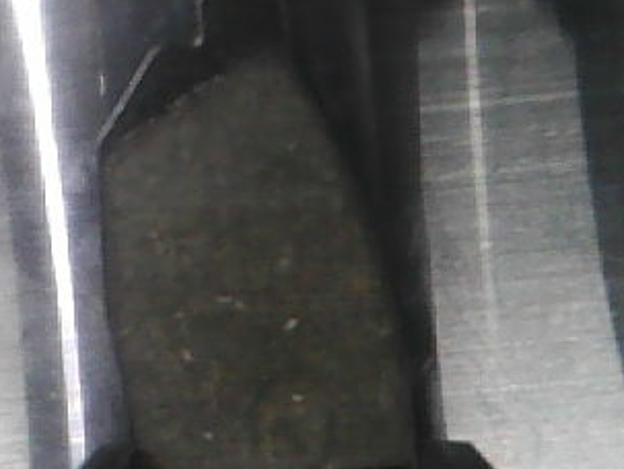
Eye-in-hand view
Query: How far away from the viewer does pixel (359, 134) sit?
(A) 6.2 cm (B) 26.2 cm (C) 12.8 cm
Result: (C)
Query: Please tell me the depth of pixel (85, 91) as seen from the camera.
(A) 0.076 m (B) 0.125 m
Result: (B)
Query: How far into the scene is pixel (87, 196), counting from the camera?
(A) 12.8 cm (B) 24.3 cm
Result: (A)
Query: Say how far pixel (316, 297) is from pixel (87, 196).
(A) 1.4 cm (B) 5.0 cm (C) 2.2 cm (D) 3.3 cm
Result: (D)
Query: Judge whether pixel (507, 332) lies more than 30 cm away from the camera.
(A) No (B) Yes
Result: (A)
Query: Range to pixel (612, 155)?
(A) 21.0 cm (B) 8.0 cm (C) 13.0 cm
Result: (C)
